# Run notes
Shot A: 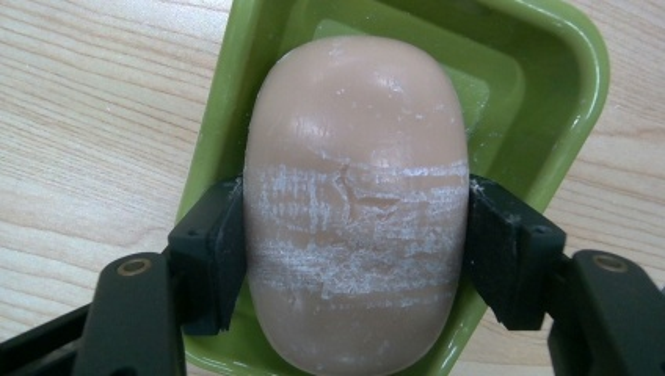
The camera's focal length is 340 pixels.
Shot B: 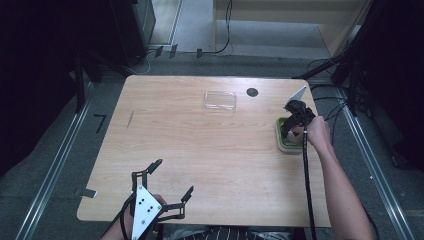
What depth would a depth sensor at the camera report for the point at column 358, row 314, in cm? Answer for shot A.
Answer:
About 7.8 centimeters.
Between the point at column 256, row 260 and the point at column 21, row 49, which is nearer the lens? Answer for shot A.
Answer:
The point at column 256, row 260.
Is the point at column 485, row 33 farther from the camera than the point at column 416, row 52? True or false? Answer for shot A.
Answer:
True.
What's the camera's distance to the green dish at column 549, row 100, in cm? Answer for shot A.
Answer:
About 8.5 centimeters.
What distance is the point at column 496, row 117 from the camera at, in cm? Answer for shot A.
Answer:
About 10.6 centimeters.
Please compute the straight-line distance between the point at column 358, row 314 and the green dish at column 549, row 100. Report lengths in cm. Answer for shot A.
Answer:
About 7.1 centimeters.
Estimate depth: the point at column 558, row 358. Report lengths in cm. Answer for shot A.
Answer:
About 6.5 centimeters.
